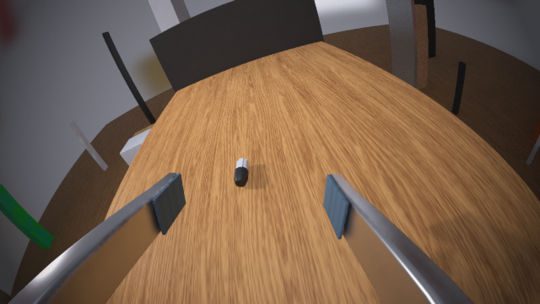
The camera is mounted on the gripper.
You point straight at the spot at pixel (221, 244) after moving 3.1cm left and 6.6cm down.
The approach depth from the fingertips to the plug is about 8.2cm.
Your fingertips get to the spot at pixel (229, 259) if you move the hand 2.2cm left, 6.9cm down and 0.9cm forward.
Along where the gripper points, the separation between its tips and the spot at pixel (220, 164) is 12.6cm.
The spot at pixel (221, 244) appears at a camera distance of 16.3cm.
Seen from the wrist camera, the plug is offset from the fingertips by 1.8cm left.
